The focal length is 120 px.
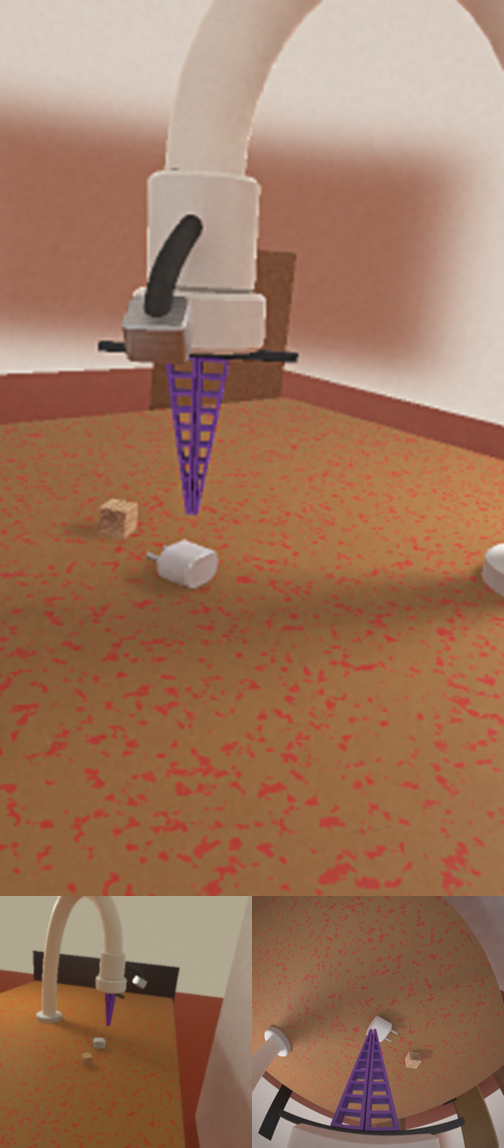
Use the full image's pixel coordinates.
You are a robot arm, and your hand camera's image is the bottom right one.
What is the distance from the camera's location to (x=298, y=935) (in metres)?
0.137

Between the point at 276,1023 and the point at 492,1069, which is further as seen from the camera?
the point at 492,1069

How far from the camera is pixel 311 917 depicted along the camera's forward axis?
0.402ft

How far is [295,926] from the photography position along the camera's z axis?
0.128 meters

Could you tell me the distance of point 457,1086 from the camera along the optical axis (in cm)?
31.6

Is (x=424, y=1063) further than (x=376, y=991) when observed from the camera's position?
Yes

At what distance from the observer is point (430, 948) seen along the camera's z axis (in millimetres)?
144

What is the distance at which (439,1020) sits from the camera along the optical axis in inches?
7.86

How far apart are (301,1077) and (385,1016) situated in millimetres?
373

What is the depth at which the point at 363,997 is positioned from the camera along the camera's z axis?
0.190 m

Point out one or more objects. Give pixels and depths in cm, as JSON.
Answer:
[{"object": "cube", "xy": [412, 1060], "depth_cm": 21.9}, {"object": "plug", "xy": [381, 1028], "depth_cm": 18.7}]

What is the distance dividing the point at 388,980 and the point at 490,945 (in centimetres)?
56.7

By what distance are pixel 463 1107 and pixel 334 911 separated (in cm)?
225.3

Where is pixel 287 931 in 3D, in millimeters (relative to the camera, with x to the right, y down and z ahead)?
(-158, -158, 131)

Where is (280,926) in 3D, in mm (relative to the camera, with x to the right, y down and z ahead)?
(-177, -174, 124)

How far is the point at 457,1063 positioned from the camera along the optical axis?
10.03 inches

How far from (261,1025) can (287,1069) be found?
7.21 inches

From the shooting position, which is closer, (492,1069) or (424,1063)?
(424,1063)
